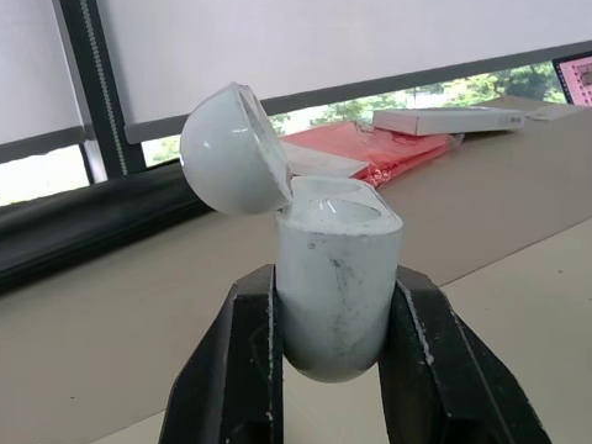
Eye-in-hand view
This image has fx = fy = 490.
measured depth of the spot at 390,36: 36.0 inches
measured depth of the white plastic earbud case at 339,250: 2.8 inches
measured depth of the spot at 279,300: 3.2 inches
